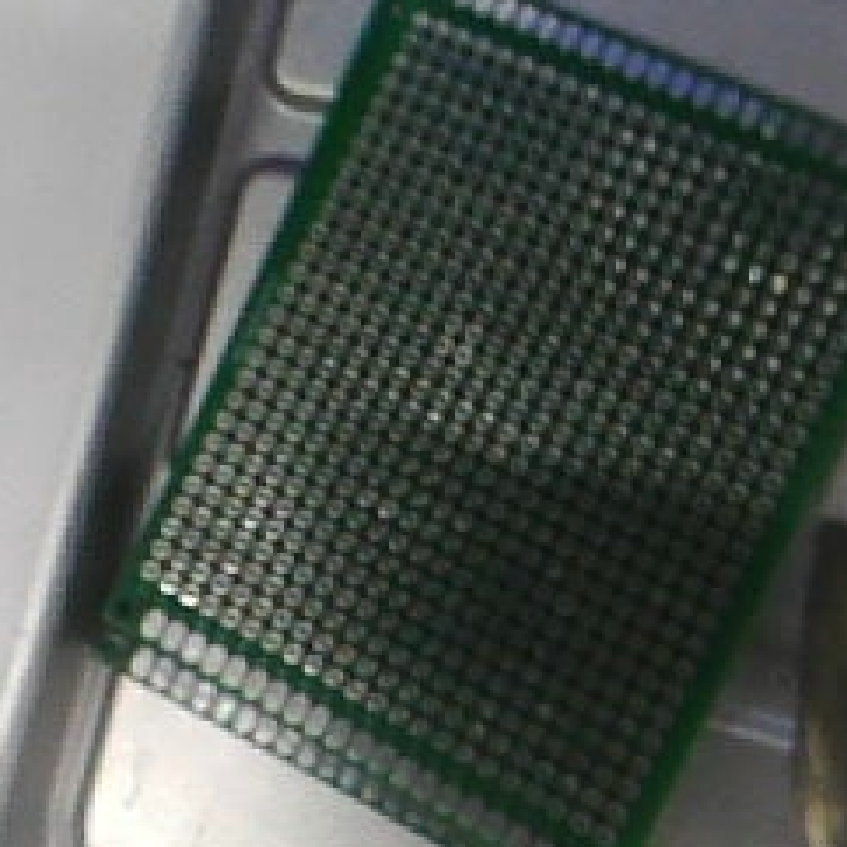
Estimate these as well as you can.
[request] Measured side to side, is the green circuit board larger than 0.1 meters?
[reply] nope
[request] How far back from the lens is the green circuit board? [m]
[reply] around 0.182 meters
